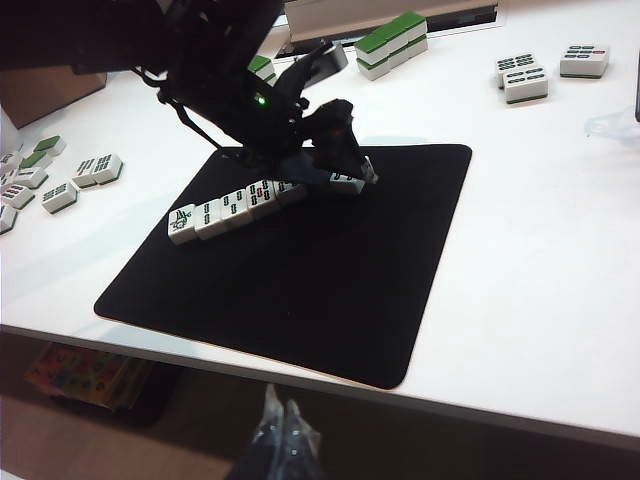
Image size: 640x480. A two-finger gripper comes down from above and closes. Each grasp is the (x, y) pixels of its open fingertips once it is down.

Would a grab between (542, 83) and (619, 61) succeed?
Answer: No

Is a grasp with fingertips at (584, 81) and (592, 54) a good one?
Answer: Yes

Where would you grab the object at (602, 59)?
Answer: [[545, 66], [619, 78]]

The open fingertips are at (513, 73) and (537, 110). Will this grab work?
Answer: No

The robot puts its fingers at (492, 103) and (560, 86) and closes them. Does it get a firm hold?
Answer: Yes

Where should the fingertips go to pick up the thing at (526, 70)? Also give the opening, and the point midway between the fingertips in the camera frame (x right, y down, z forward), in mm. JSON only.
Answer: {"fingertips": [[489, 90], [551, 75]], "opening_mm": 68, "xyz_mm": [230, -184, 540]}

